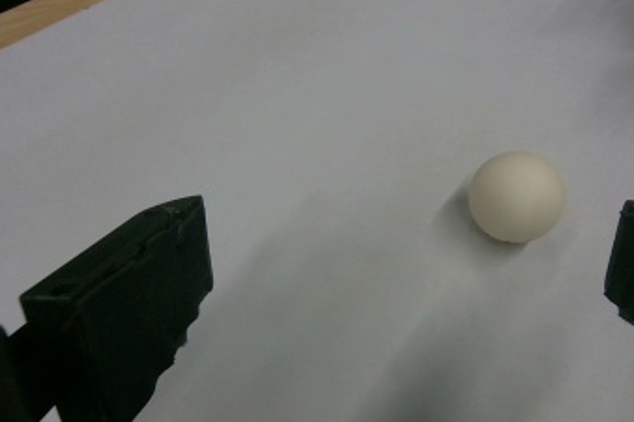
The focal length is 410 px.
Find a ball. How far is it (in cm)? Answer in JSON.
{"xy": [517, 196], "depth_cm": 16.2}
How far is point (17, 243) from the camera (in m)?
0.190
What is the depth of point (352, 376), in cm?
15.4
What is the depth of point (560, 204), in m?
0.167
